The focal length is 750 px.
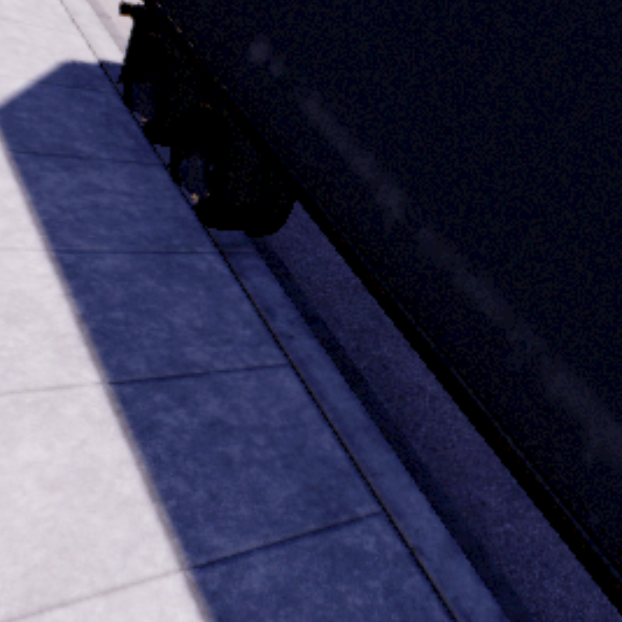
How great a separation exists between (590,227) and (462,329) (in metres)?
0.94

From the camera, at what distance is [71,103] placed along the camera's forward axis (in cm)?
696

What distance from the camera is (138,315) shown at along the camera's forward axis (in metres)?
5.05

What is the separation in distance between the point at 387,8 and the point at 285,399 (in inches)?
97.9

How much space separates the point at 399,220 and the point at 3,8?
5826 mm

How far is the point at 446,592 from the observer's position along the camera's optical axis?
4.09 m

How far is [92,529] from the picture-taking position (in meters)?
3.76

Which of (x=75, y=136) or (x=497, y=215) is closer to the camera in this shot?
(x=497, y=215)

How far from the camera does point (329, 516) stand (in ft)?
14.0

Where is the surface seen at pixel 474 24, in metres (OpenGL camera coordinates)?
(0.85, 1.48, -3.68)

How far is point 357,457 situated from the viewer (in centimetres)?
467

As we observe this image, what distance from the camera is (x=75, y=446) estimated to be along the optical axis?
4100 mm

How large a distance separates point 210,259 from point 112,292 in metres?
0.91

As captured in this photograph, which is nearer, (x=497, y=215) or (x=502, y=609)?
(x=497, y=215)

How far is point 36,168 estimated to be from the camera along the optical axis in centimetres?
596

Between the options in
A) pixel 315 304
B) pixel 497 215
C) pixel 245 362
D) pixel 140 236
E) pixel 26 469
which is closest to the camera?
pixel 497 215

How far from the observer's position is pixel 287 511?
421 cm

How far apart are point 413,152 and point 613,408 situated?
1.80 meters

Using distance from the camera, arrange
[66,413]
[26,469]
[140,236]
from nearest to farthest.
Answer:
[26,469]
[66,413]
[140,236]

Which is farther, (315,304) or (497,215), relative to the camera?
(315,304)

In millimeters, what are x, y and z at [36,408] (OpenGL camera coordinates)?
(-1399, -500, -4205)

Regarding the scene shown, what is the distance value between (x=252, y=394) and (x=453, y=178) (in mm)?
1917

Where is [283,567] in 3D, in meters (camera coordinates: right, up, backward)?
(-0.11, -1.30, -3.92)
